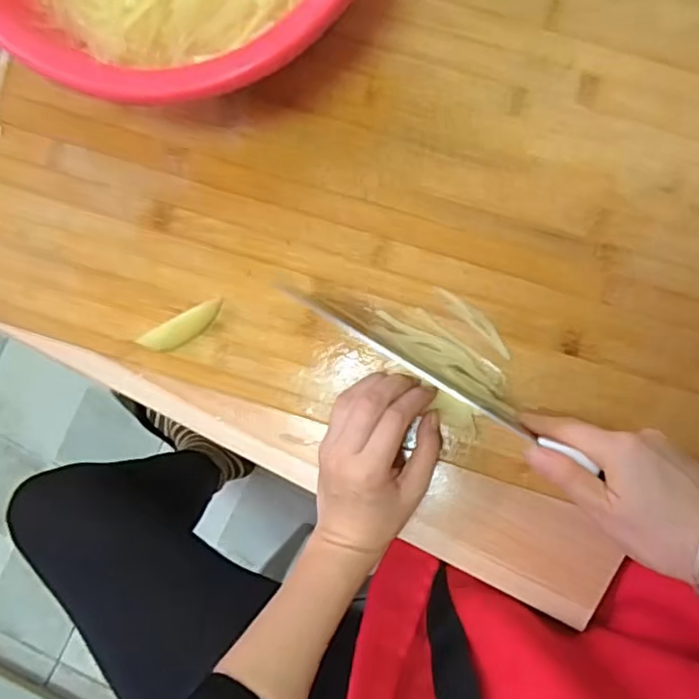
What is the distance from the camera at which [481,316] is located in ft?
1.40

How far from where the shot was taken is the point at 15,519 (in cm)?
53.3

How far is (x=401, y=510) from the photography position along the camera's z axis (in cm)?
41.1

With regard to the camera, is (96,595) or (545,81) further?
(96,595)

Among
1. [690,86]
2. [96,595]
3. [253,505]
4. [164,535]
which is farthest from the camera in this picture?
[253,505]

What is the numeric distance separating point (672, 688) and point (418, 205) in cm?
35.4

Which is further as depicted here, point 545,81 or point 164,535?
point 164,535

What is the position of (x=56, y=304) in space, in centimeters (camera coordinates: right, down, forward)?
(-20.3, -2.8, 48.1)

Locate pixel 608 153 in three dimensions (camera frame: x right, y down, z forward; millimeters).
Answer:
(176, -131, 420)

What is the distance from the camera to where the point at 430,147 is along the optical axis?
17.23 inches

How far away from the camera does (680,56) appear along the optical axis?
0.42 metres

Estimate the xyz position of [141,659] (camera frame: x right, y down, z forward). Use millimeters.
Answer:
(-169, 256, 512)

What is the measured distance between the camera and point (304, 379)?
1.484 ft

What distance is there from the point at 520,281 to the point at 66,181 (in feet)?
1.08

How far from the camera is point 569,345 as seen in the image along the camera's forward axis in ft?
1.37

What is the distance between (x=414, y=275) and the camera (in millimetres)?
434

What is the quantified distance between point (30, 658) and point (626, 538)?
1199 mm

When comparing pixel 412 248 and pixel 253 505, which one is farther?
pixel 253 505

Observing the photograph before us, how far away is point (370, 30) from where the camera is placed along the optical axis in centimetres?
45.4

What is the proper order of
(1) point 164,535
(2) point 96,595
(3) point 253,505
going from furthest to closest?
1. (3) point 253,505
2. (1) point 164,535
3. (2) point 96,595

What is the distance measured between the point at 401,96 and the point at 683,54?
19.0 cm

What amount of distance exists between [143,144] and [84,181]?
0.169 feet

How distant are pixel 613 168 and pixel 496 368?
6.13 inches
